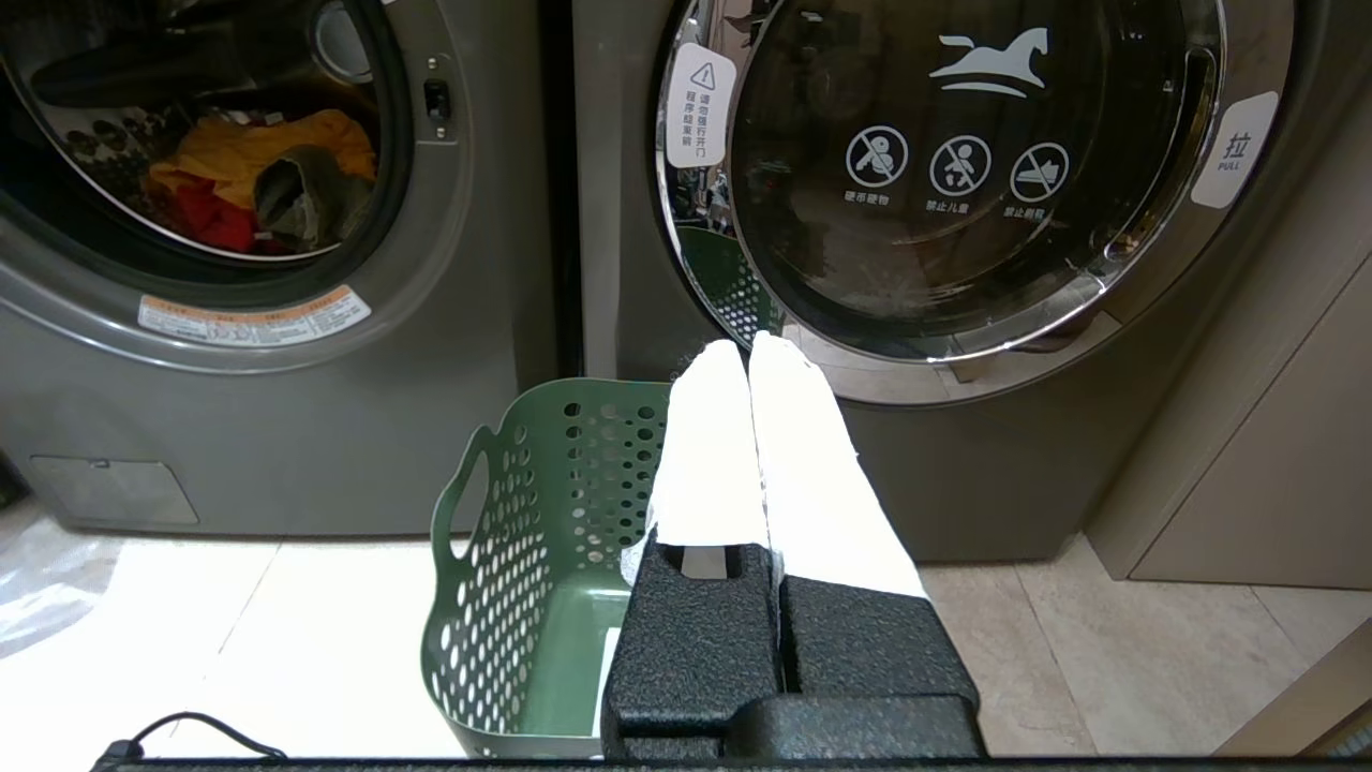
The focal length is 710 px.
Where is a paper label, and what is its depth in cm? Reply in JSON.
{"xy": [702, 71], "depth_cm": 56.1}
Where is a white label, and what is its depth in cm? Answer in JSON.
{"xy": [1246, 124], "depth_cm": 58.7}
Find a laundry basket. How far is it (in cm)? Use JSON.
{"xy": [531, 598], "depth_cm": 77.5}
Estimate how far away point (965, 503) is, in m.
0.873
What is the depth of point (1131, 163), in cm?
61.6
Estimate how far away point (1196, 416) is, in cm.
81.4
